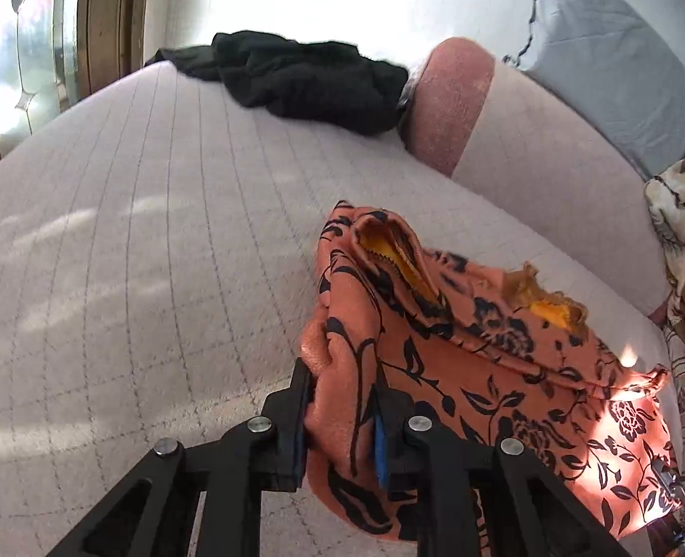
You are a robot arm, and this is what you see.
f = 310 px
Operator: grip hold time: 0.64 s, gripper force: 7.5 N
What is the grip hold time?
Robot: 0.64 s
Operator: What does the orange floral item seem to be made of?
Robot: It seems to be made of soft woven fabric.
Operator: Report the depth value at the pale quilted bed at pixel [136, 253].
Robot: 18.4 centimetres.
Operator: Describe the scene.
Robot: A black gripper holds a folded piece of coral-orange fabric with a dark floral print over a pale quilted surface that looks like a bed. A crumpled black cloth and a pale bolster with a pink end lie further back, near a grey-blue cushion or cloth. Patches of bright light fall across the fabric and the quilted surface.
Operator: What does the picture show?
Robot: A black two-fingered gripper is grasping an orange floral cloth on a pale quilted bed.
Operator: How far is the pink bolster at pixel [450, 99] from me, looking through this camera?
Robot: 40.3 centimetres.
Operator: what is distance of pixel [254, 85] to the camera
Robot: 35.1 centimetres.
